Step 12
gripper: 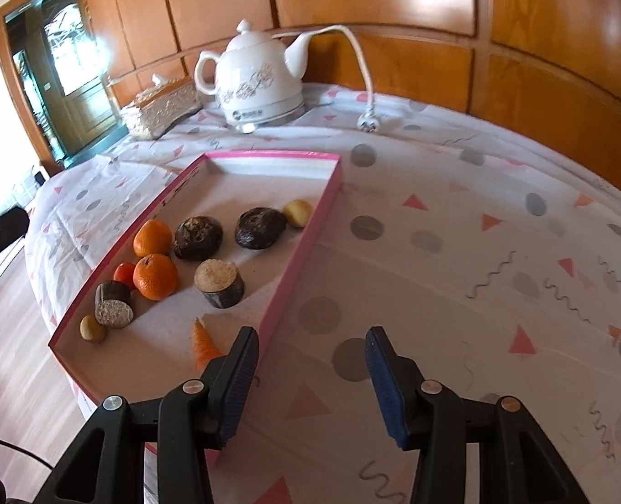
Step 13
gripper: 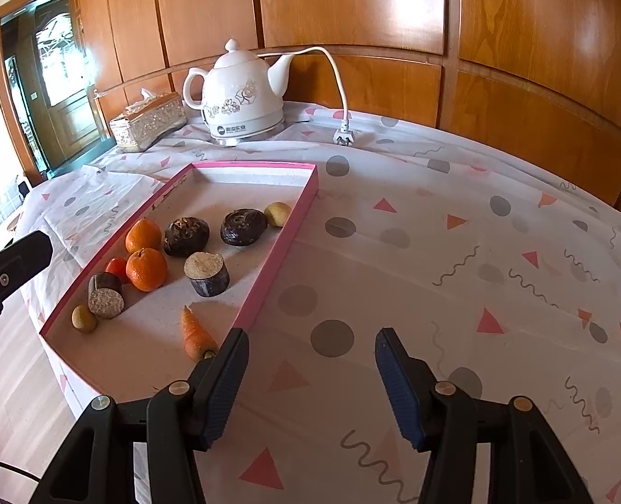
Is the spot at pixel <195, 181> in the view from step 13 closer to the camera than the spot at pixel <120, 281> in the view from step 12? No
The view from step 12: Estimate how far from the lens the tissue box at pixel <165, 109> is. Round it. Approximately 20 in
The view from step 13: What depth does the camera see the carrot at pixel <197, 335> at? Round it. Approximately 7 in
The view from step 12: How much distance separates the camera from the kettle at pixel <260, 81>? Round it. Approximately 15 in
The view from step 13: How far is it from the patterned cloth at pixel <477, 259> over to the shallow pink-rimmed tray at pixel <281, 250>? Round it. Approximately 7 in
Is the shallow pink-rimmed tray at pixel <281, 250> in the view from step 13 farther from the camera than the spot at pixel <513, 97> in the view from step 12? No
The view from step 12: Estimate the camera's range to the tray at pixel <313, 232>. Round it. Approximately 9 in
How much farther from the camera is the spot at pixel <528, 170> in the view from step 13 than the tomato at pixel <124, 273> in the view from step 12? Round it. 5 in
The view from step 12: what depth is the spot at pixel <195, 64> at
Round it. Approximately 24 in
